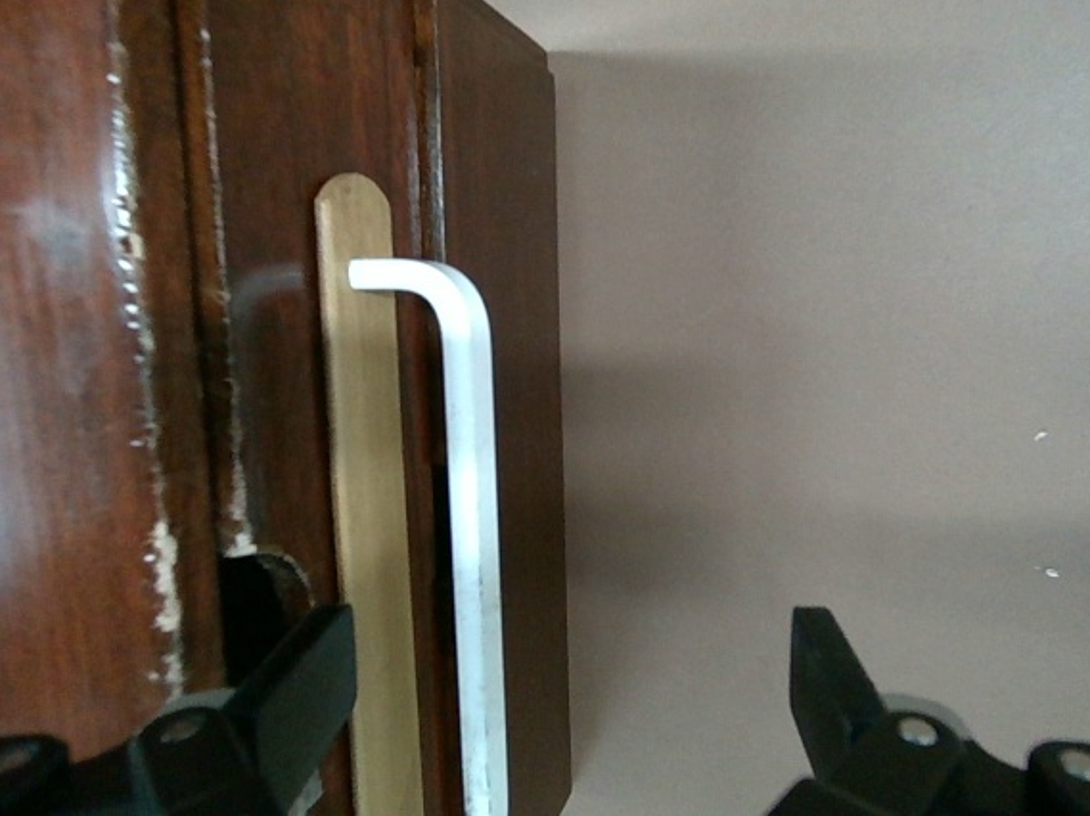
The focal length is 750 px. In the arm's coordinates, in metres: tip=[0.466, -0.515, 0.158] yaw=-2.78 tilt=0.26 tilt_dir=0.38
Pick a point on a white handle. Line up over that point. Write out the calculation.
White handle: at (441, 284)
Where the gripper would land: (695, 471)
Error right in the picture ~ -0.034 m
Error up in the picture ~ 0.080 m
Picture right, in the arm's axes = (cos(yaw), sin(yaw)) = (cos(-2.78), sin(-2.78)) = (-0.935, -0.354)
Picture up, in the arm's axes = (-sin(yaw), cos(yaw)) = (0.354, -0.935)
Move = error right * picture right + error up * picture up = -0.034 * (-0.935, -0.354) + 0.080 * (0.354, -0.935) = (0.060, -0.063) m
Target = tip + move = (0.466, -0.515) + (0.060, -0.063) = (0.526, -0.578) m
Distance to move = sqrt(0.060**2 + (-0.063)**2) = 0.087 m
Already lined up (within 0.02 m)? 0.087 >= 0.02, so no
